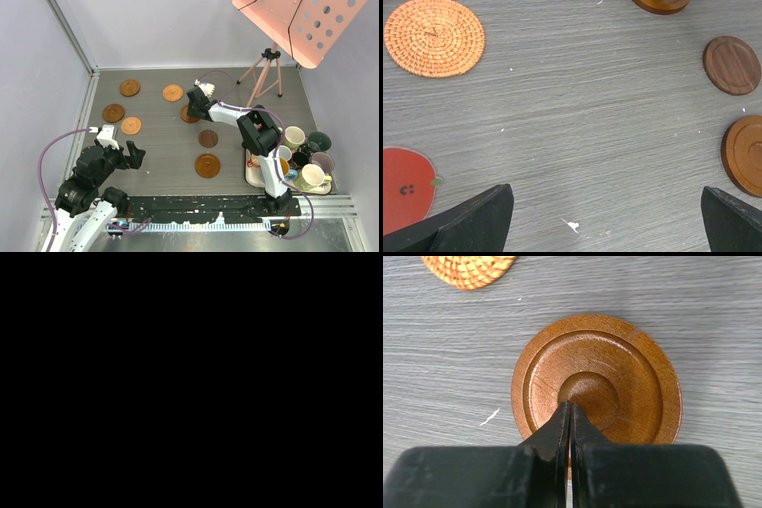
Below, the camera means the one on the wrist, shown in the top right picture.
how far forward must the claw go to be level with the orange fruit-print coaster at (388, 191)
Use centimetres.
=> 8.6
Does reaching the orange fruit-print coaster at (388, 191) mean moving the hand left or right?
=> left
